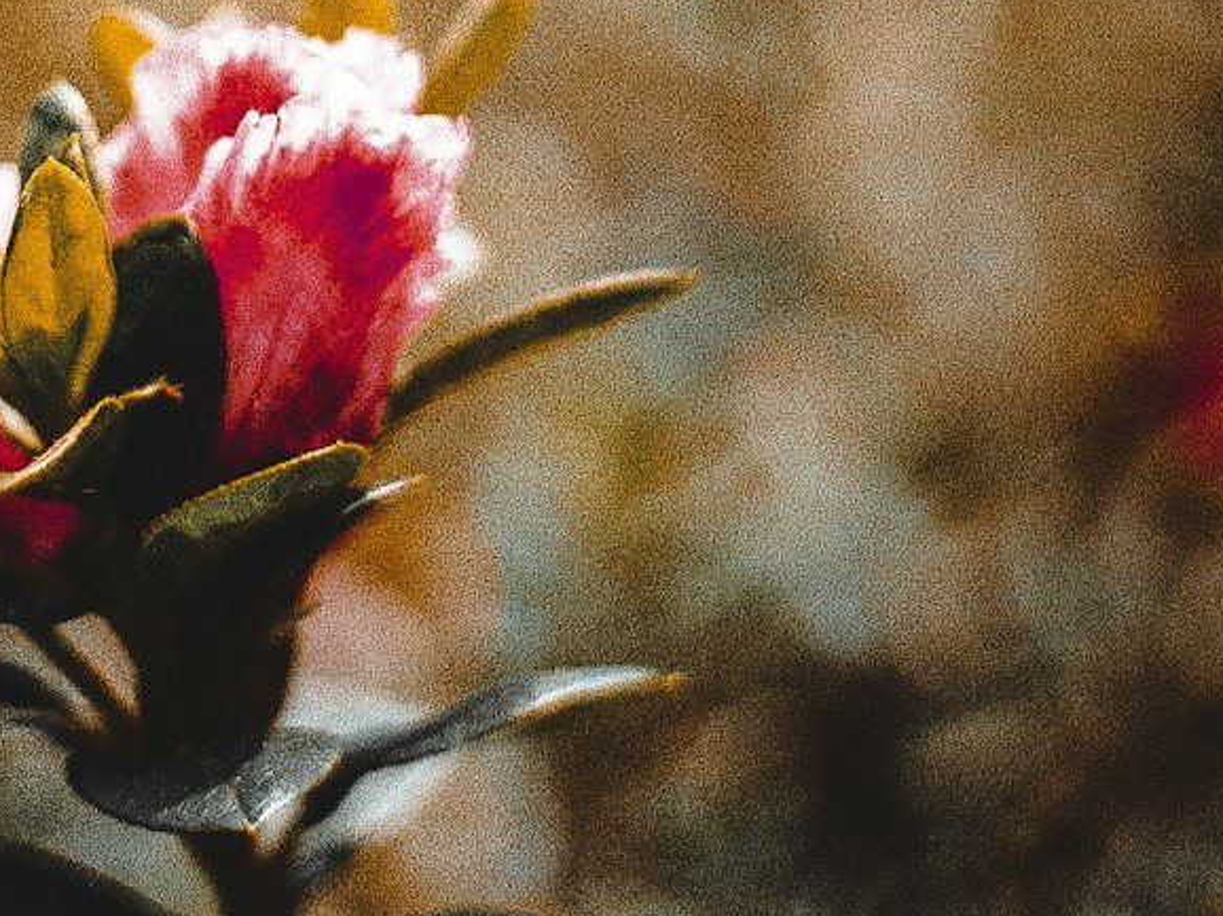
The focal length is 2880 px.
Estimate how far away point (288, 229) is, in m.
0.171
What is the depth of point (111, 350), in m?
0.172
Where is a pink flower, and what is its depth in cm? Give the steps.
Position in the image: (295, 214)
Opposite edges: (238, 15), (350, 441)
Span in the image = sqrt((350 - 238)^2 + (441 - 15)^2) = 440 px
Actual span ≈ 2.6 cm
Depth = focal length * actual span / span in the image = 2880 * 2.6 / 440 = 17.0 cm
